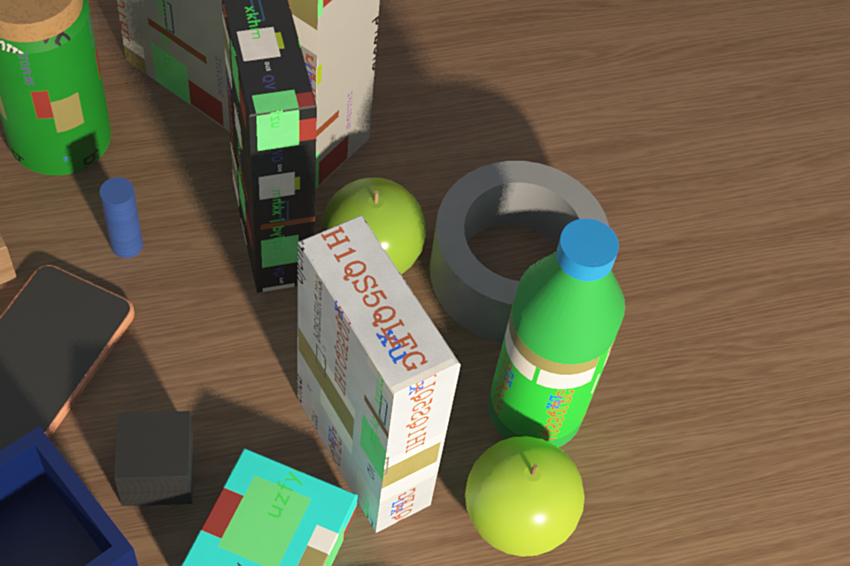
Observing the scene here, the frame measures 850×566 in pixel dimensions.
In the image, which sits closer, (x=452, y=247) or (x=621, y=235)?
(x=452, y=247)

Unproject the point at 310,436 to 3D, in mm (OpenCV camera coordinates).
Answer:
(-70, 93, 831)

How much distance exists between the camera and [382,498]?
76.0 centimetres

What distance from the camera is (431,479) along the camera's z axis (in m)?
0.78

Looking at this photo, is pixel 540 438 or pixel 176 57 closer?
pixel 540 438

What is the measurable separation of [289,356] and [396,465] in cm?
15.5

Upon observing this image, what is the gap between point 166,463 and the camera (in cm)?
77.0

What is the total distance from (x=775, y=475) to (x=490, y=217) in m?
0.25

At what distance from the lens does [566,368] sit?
749 mm

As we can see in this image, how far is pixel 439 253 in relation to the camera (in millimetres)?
857

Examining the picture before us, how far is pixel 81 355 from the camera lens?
0.84m

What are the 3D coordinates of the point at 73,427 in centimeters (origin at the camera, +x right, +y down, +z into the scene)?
(-21.0, 8.7, 82.2)

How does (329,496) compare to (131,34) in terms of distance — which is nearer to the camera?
(329,496)

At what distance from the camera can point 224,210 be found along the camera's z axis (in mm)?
914

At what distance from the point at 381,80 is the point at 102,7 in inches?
8.34

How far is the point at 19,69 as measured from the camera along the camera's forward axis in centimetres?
82.1

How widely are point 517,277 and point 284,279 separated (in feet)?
0.50

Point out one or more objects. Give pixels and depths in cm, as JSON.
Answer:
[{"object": "bottle", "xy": [559, 337], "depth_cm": 72.7}, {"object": "box", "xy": [372, 371], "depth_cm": 67.1}]
